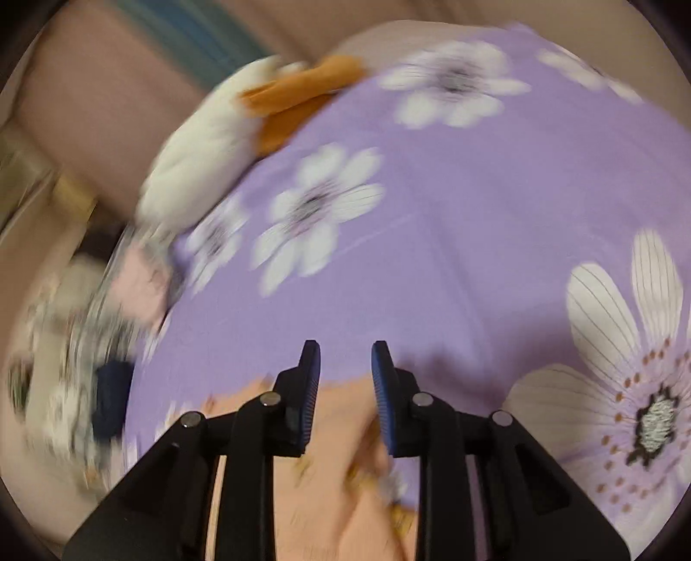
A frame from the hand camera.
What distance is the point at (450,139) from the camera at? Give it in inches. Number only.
13.9

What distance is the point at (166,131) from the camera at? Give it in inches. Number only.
43.0

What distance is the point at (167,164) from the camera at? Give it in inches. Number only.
19.1

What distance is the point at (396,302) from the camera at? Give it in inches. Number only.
10.6

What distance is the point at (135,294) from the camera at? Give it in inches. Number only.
24.2

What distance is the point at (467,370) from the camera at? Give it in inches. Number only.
7.8

